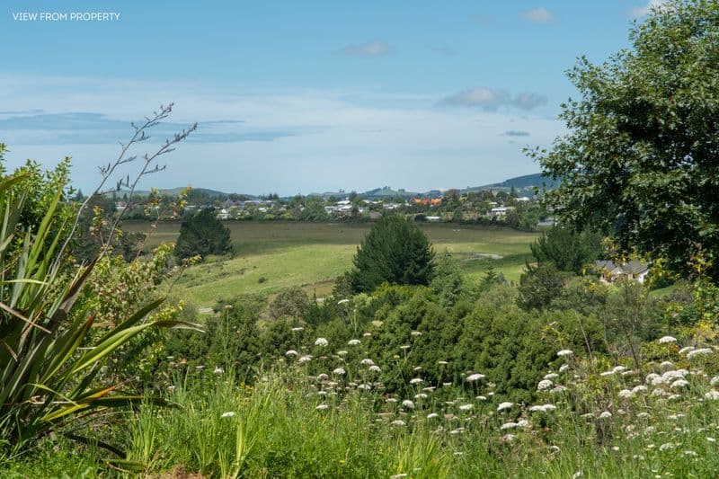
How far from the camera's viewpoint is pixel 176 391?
6758 millimetres

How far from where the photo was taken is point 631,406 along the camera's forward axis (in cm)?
731

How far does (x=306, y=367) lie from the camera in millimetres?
7238

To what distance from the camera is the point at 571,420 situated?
26.0 ft

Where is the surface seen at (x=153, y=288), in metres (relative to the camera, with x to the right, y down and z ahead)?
(-2.59, 0.61, 10.05)

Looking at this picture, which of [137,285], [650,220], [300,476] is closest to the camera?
[300,476]

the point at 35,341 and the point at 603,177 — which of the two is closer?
the point at 35,341

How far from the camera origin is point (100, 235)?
9.38 metres

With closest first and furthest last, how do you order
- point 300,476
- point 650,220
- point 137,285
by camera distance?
1. point 300,476
2. point 137,285
3. point 650,220

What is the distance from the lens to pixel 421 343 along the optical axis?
19.7 m

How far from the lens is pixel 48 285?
5367 millimetres

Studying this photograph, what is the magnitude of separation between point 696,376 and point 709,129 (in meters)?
17.8

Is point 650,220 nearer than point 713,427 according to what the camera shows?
No

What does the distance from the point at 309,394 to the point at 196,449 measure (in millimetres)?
1325

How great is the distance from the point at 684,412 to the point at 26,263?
5.27 metres

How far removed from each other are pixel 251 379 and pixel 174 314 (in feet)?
23.3

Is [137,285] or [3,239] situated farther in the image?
[137,285]

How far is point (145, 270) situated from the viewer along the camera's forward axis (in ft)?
32.2

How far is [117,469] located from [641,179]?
19.7 meters

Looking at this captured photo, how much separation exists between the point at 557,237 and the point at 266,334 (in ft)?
186

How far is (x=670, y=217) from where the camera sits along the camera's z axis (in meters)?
22.2

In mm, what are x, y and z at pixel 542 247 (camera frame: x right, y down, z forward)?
(17446, 772, 76312)

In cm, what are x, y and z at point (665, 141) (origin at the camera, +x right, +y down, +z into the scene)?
(922, -295, 2409)
